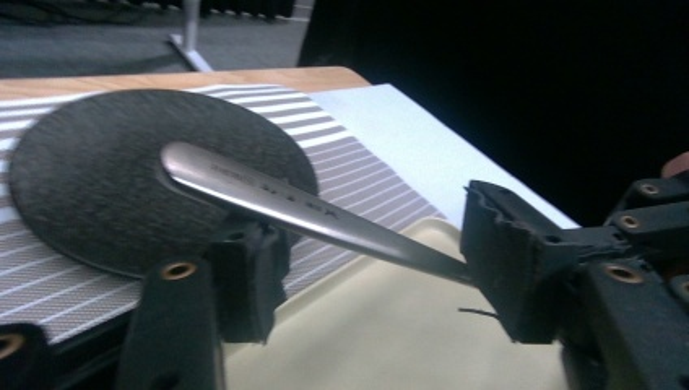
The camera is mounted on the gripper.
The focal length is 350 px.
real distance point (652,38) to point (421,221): 927 mm
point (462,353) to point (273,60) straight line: 1944 mm
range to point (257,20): 2292 mm
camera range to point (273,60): 1939 mm
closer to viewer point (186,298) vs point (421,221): Point (186,298)
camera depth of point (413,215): 364 mm
